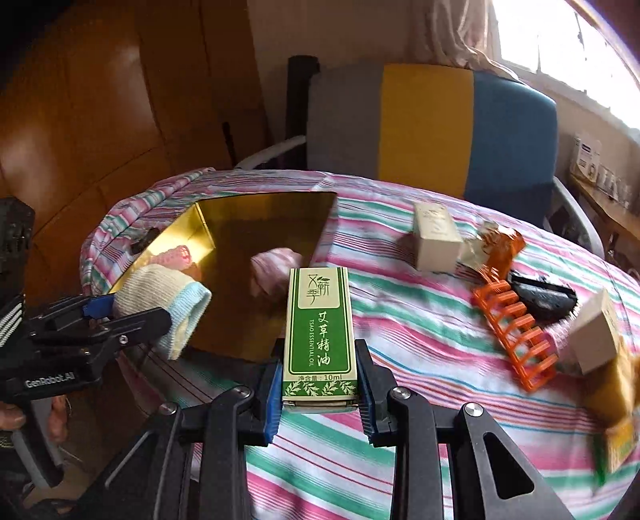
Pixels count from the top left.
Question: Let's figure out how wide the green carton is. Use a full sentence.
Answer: The green carton has a width of 1.2 inches.

